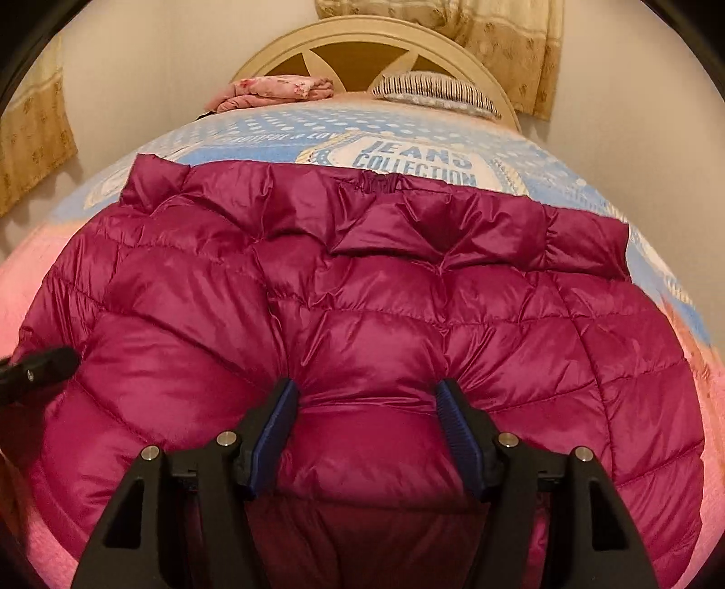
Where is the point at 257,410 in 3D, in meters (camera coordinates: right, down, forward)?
(-0.035, 0.033, 0.081)

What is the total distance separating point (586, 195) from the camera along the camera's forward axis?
35.6 centimetres

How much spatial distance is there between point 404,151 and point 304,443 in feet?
1.274

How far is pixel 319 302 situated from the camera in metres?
0.131

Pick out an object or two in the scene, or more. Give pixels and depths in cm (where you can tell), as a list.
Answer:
- striped pillow [431,89]: 90.9 cm
- headboard [362,41]

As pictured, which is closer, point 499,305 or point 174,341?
point 174,341

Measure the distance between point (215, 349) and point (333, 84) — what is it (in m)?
1.581

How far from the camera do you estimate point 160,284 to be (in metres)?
0.113

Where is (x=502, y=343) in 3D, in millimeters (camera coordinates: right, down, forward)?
(64, 16, 121)

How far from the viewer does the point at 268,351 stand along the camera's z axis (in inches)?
4.58

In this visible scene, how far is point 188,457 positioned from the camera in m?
0.058

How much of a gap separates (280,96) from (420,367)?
119.6 centimetres

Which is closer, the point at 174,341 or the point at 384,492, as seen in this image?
the point at 384,492

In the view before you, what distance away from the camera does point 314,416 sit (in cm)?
10.5

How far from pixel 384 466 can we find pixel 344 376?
4.1cm

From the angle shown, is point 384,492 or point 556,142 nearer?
point 384,492

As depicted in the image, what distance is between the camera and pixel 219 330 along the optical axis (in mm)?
112

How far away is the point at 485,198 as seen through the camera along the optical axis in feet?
0.487
